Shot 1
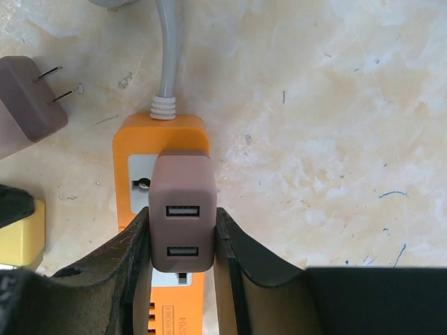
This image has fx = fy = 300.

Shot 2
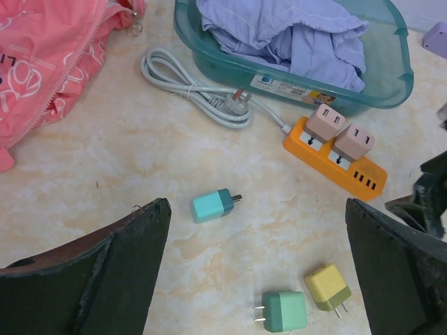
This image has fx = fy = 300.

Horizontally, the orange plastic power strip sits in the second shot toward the right.
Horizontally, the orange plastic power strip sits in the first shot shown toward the left.
